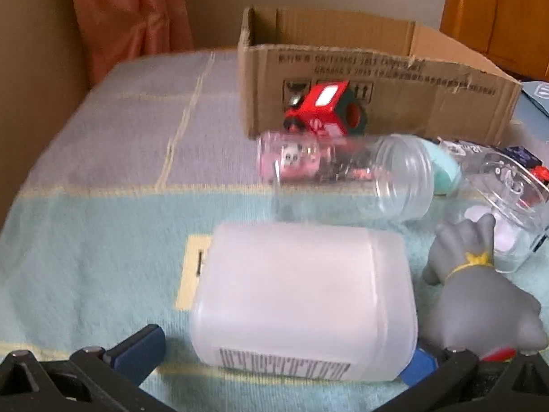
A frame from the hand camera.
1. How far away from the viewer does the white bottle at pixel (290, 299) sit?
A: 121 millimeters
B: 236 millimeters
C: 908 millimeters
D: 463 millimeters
A
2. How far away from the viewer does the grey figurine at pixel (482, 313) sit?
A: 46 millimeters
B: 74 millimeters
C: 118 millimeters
C
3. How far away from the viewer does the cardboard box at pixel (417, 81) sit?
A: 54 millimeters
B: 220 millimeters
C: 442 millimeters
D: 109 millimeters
B
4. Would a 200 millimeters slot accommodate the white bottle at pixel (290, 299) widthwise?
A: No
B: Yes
B
